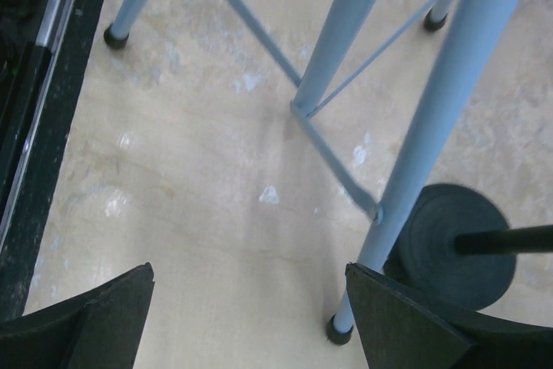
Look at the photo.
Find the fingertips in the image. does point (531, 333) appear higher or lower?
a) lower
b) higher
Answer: a
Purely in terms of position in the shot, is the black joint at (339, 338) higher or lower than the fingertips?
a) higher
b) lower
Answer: b
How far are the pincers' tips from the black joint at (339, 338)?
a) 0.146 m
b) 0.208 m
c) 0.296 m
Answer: a
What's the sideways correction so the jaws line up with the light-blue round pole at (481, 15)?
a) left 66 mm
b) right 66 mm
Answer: b
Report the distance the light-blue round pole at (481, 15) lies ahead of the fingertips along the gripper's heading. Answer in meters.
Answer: 0.014 m
